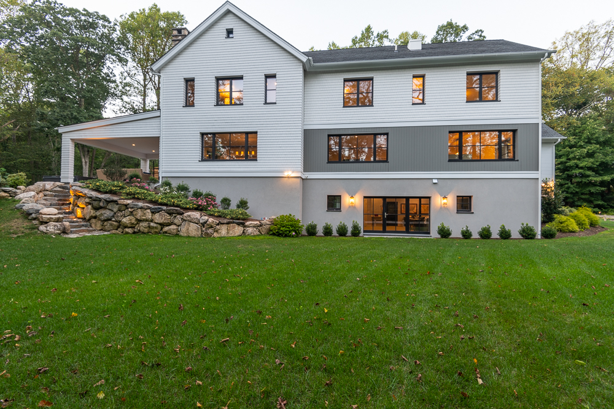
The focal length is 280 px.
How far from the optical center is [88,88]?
69.6 ft

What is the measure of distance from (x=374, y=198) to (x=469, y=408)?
36.7 ft

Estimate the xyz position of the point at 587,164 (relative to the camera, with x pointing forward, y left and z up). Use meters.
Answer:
(20.38, -20.57, 2.92)

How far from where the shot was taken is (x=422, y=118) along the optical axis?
1247 cm

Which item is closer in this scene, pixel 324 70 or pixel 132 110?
pixel 324 70

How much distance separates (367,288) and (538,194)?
37.9 ft

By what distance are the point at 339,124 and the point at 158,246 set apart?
915 cm

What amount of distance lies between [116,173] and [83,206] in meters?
4.51

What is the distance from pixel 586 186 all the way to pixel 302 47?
49337 mm

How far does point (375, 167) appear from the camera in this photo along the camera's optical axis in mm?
12820

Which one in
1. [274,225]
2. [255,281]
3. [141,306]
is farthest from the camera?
[274,225]

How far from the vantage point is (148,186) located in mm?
13008

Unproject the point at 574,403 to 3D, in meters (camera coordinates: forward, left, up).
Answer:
(2.10, -2.02, -1.51)

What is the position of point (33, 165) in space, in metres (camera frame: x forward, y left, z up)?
(24.00, 23.60, 3.34)

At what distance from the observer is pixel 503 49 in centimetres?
1195

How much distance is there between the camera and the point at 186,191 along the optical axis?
12.8 m

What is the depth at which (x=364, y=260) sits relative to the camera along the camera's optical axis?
21.5 feet

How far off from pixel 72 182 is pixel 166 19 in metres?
16.2

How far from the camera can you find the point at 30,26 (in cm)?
1997

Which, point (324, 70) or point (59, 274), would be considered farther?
point (324, 70)

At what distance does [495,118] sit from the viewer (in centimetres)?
1204

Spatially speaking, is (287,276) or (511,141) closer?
(287,276)

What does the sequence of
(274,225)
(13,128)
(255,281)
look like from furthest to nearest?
1. (13,128)
2. (274,225)
3. (255,281)
